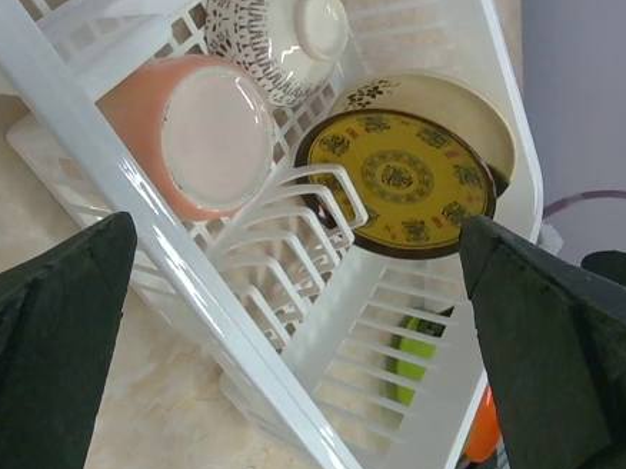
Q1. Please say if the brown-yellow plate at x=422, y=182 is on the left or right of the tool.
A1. Right for the brown-yellow plate at x=422, y=182.

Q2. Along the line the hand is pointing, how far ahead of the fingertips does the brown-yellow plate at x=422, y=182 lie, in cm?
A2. Looks like 17.6 centimetres.

